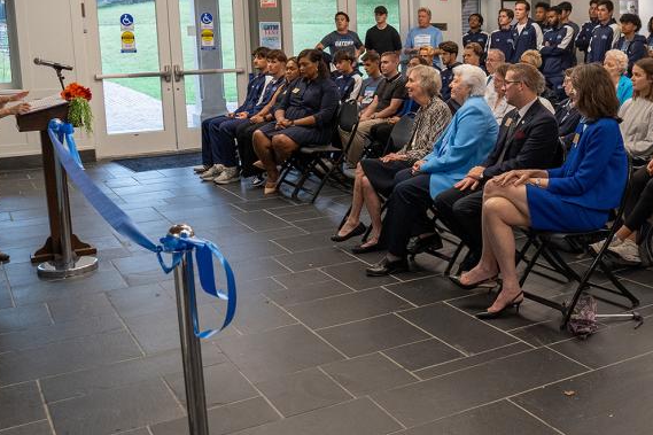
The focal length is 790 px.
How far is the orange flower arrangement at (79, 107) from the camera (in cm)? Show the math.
Edges: (76, 82), (78, 128)
Real size ≈ 29.2 cm
Size in pixels = √((78 − 76)² + (128 − 82)²) = 46 px
Depth = focal length × real size ÷ size in pixels = 790 × 29.2 ÷ 46 = 501.5 cm
